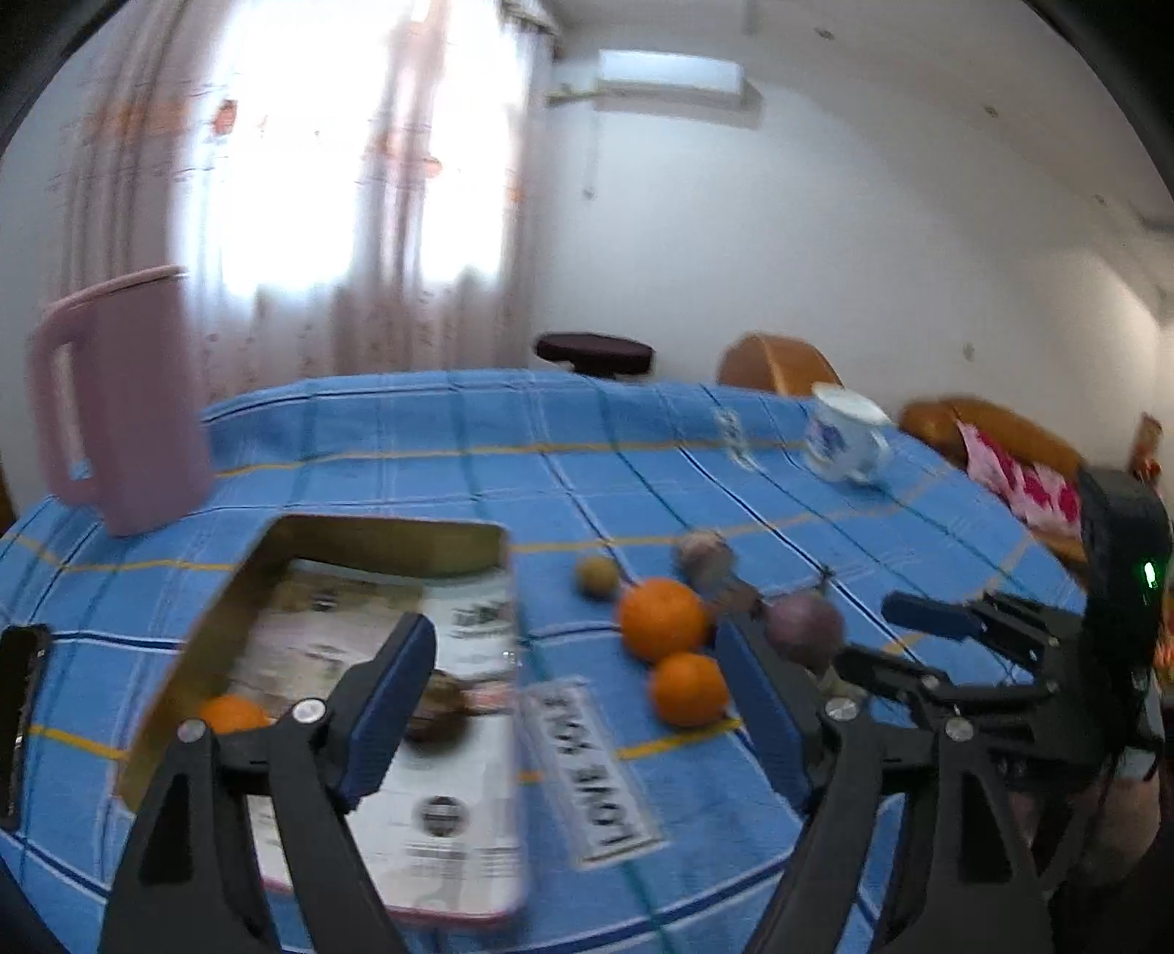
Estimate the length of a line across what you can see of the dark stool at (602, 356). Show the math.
Real size: about 58.0 cm
Opposite edges: (534, 346), (652, 364)
Size in the image = sqrt((652 - 534)^2 + (364 - 346)^2) = 119 px
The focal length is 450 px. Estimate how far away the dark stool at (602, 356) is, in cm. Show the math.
Distance from the camera = focal length * real size / size in the image = 450 * 58.0 / 119 = 219.3 cm
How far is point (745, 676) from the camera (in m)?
0.092
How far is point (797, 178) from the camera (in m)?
1.818
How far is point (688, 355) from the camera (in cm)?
246.1
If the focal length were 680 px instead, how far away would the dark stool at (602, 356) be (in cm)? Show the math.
Distance from the camera = focal length * real size / size in the image = 680 * 58.0 / 119 = 331.4 cm
